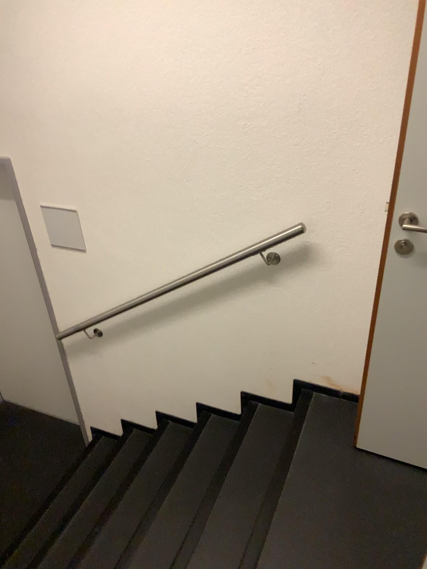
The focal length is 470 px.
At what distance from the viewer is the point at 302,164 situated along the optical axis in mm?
1697

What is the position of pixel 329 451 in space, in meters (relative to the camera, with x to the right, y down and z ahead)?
(0.47, 0.70, 1.91)

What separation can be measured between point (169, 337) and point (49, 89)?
1.28m

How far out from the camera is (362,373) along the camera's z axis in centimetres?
176

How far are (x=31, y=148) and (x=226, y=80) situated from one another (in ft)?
3.36

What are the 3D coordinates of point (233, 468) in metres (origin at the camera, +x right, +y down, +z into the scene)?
(0.09, 0.82, 2.04)

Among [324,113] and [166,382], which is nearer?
[324,113]

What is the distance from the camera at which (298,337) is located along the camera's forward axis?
6.90 feet

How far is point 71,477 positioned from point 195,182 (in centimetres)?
200

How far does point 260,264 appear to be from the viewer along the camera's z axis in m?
1.98

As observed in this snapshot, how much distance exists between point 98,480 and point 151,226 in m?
1.52

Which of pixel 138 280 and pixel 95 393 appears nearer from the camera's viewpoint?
pixel 138 280

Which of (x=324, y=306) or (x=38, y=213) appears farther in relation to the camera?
(x=38, y=213)

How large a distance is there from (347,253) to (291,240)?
0.71 feet

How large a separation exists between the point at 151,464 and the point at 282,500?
96cm

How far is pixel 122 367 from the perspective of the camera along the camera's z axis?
2703mm

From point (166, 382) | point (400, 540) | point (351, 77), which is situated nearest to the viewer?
point (351, 77)

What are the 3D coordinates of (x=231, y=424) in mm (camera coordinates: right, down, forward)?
(98, 768, 2479)

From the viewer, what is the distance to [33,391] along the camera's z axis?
11.5 ft

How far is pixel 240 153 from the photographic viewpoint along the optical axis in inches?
69.7

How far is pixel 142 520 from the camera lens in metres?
2.10

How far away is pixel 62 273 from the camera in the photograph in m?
2.51

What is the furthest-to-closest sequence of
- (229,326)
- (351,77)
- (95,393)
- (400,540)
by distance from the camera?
(95,393)
(229,326)
(400,540)
(351,77)
